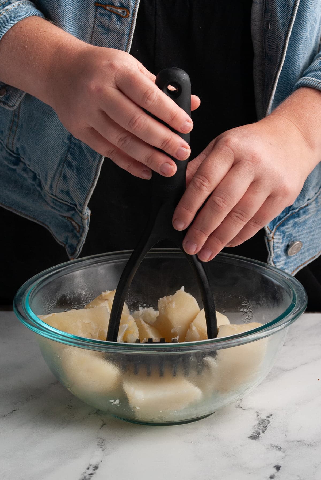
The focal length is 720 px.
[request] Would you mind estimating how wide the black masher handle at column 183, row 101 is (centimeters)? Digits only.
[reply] 3.0
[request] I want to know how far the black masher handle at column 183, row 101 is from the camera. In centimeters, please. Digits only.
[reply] 62.7
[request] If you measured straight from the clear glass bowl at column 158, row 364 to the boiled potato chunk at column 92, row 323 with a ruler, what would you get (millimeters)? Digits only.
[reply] 122
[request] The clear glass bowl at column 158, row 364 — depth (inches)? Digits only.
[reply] 23.9
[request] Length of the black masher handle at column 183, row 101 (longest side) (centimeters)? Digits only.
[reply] 12.6
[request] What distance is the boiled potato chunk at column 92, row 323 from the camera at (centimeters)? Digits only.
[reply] 70.7
